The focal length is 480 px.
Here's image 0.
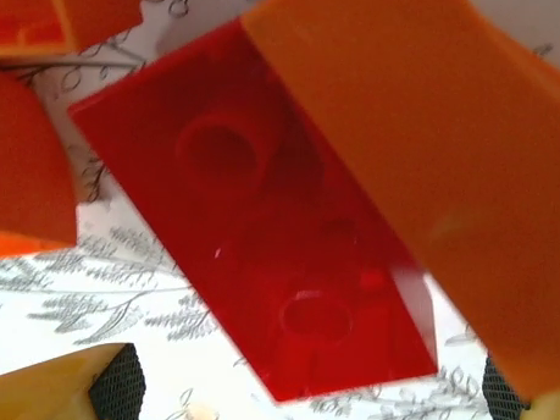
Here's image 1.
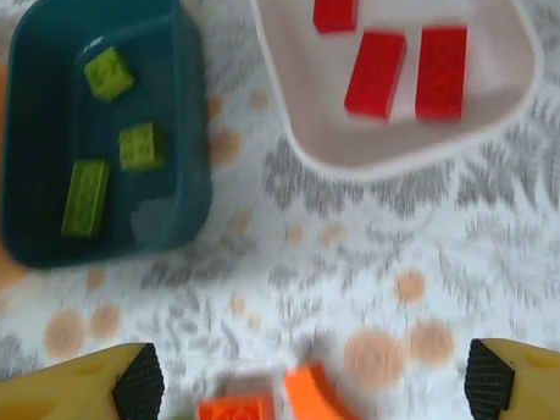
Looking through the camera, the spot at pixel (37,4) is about 16.2 inches away.
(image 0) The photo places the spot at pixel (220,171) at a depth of 2.7 inches.
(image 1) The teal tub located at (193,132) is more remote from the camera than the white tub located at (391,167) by 3.1 inches.
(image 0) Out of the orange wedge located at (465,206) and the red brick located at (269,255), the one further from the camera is the red brick.
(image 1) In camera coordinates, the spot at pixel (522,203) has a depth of 12.2 inches.
